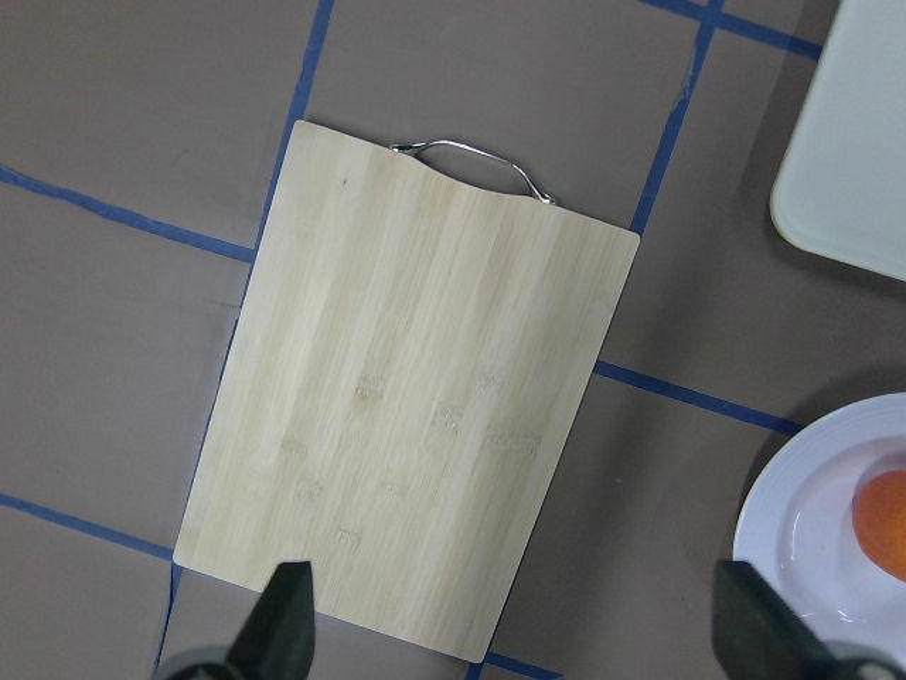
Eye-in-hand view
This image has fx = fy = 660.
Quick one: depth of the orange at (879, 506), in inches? 16.6
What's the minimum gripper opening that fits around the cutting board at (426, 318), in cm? 24.3
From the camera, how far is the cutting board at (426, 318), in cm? 45.4
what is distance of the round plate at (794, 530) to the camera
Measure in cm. 46.0
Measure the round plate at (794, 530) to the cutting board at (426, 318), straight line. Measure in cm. 29.8
